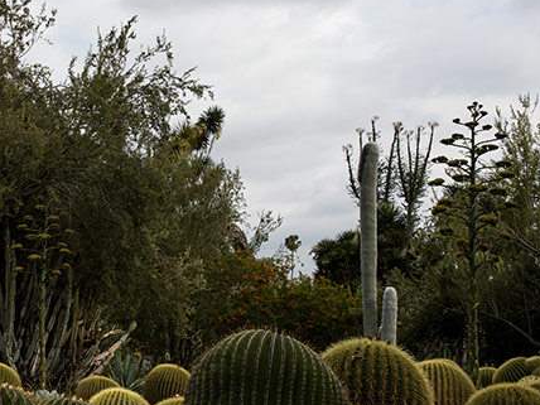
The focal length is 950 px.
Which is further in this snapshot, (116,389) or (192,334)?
(192,334)

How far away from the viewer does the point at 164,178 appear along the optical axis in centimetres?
1786

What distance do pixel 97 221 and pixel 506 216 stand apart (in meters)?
13.5

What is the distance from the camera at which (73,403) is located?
5908 millimetres

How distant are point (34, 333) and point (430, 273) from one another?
14.0 metres

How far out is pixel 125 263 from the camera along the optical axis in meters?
18.0

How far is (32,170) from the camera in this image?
16051 millimetres

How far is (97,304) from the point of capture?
18840 millimetres

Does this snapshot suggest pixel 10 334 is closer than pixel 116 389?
No

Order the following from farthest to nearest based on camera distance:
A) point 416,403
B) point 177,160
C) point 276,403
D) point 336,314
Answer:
1. point 336,314
2. point 177,160
3. point 416,403
4. point 276,403

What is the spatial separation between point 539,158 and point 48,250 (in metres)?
15.7

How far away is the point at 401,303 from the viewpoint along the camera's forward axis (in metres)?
28.0

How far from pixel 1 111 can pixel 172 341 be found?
383 inches

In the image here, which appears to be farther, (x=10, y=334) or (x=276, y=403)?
(x=10, y=334)

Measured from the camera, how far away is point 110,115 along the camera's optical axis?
1712 cm

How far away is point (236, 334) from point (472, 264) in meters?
8.60

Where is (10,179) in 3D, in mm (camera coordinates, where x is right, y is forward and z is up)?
(-4487, 16215, 406)

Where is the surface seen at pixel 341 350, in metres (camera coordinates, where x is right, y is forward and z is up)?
(0.57, 7.76, -1.20)

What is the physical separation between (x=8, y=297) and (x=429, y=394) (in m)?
10.7

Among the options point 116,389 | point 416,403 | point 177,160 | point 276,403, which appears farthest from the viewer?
point 177,160

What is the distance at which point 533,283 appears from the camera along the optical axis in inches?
1074

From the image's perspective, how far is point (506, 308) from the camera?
2708 centimetres

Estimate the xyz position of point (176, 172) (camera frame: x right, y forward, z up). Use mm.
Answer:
(-1826, 18458, 587)
